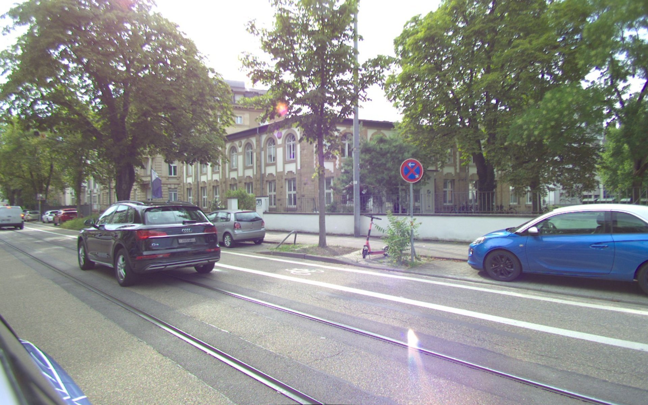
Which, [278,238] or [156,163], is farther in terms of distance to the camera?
[156,163]

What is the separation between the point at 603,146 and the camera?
15945 millimetres

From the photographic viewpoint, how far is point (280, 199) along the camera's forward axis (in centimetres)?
2737

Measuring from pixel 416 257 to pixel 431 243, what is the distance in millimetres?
3765

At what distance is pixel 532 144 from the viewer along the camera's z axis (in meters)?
16.9

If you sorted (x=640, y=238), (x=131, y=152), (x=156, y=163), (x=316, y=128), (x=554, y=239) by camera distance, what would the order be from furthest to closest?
(x=156, y=163) → (x=131, y=152) → (x=316, y=128) → (x=554, y=239) → (x=640, y=238)

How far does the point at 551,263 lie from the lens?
20.1ft

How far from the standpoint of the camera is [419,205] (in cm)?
2836

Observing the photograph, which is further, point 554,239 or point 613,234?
point 554,239

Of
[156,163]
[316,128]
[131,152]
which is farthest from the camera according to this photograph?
[156,163]

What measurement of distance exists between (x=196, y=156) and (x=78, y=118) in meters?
9.23

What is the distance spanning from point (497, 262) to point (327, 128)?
6.11 metres

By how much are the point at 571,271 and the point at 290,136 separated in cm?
2326

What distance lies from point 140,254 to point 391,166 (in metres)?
16.0

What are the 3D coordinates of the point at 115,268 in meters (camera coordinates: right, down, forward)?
(-4.95, 1.60, 8.21)

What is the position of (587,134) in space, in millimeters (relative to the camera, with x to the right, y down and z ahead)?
(11299, -2733, 14163)

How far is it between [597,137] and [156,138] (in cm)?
2163

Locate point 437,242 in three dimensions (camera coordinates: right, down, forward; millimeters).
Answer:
(4293, 1458, 12220)

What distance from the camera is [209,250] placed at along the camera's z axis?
229 inches

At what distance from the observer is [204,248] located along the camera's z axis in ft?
18.8

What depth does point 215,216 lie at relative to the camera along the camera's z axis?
704cm

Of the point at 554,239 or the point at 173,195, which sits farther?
the point at 173,195

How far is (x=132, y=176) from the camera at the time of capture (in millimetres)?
23862
